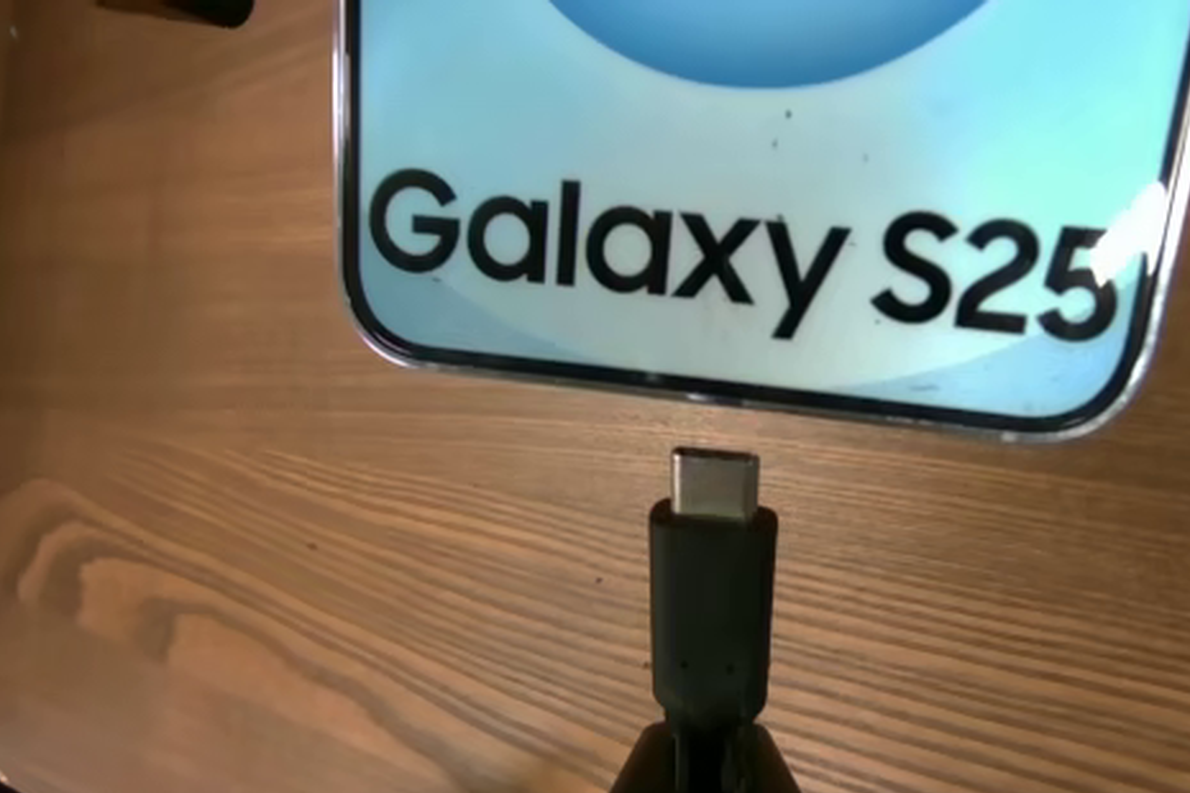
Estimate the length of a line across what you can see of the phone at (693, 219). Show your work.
Physical span ≈ 7.0 cm
Endpoints: (341, 219), (1181, 219)
Span in pixels = 1181 - 341 = 840 px
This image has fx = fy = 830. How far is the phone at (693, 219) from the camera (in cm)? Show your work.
Distance = focal length × physical span / span in pixels = 830 × 7.0 / 840 = 6.9 cm
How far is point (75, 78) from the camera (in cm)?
64.9
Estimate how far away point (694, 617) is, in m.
0.087
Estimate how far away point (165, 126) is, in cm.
57.7
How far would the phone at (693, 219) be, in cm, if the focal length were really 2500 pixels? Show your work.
Distance = focal length × physical span / span in pixels = 2500 × 7.0 / 840 = 20.8 cm
